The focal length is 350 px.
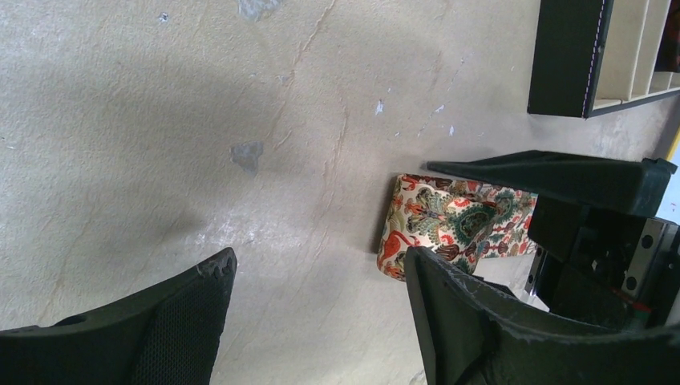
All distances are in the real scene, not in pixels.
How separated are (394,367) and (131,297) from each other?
0.247 metres

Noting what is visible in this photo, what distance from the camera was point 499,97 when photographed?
27.1cm

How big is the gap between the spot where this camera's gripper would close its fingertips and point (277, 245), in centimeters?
5.2

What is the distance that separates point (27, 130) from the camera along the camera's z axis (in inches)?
4.73

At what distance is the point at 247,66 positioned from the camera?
0.515ft

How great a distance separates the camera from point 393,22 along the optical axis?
0.642ft

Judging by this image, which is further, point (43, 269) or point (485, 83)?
point (485, 83)

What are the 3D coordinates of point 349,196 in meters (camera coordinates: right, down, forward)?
(0.002, 0.000, 0.211)

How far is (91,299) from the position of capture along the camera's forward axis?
5.72 inches

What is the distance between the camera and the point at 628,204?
140 mm

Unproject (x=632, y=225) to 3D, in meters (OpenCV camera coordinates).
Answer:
(0.139, 0.014, 0.165)

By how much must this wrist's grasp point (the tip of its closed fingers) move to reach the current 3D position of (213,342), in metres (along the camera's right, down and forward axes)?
(-0.038, 0.026, -0.029)

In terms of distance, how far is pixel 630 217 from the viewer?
0.545 ft

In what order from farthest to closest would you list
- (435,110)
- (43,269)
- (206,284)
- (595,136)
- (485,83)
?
(595,136), (485,83), (435,110), (43,269), (206,284)

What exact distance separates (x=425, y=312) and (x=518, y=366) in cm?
6.4

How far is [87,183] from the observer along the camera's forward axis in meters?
0.134

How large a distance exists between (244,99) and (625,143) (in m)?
0.516

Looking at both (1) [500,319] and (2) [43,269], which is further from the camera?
(2) [43,269]

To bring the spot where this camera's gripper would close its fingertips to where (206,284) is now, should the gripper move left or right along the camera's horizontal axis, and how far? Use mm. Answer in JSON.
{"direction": "left", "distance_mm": 38}

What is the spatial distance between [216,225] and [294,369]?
0.116 meters

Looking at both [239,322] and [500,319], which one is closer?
[500,319]

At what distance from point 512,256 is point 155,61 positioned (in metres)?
0.335

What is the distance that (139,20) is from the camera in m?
0.130

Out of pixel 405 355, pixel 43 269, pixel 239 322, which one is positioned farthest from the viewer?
pixel 405 355

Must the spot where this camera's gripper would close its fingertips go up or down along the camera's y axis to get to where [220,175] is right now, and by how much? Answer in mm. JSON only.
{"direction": "up", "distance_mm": 35}

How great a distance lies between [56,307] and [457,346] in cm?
15.5

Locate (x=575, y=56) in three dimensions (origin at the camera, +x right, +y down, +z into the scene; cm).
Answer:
(17.4, -10.5, 25.8)
